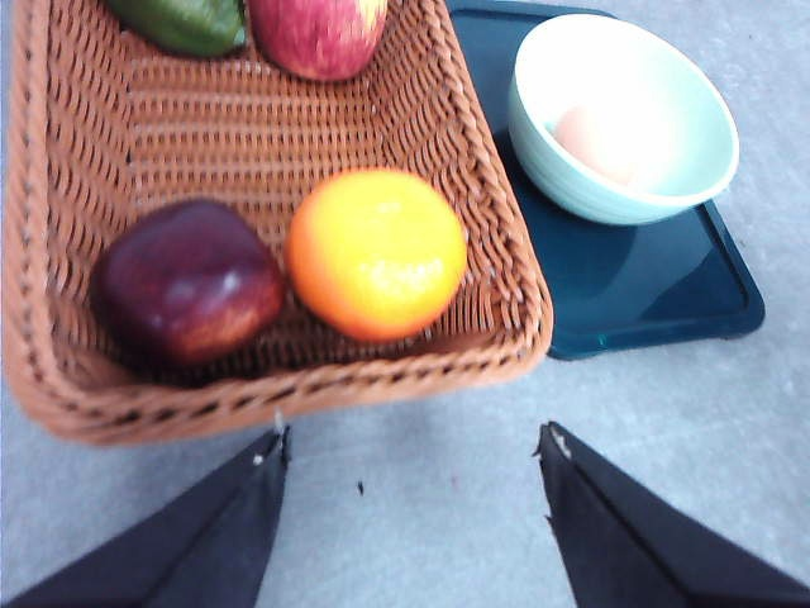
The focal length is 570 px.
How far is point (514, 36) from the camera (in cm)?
41.7
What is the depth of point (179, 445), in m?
0.238
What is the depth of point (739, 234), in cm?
39.4
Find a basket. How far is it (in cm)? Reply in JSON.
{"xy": [124, 129], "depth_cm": 27.8}
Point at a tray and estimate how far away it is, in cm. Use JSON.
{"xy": [665, 281], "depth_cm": 35.1}
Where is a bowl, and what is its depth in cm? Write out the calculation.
Pixel: (577, 60)
Edges: (509, 98), (739, 149)
Apparent size = √((739 − 509)² + (149 − 98)²) = 236 px
Actual size ≈ 13.9 cm
Distance = focal length × actual size / apparent size = 570 × 13.9 / 236 = 33.6 cm
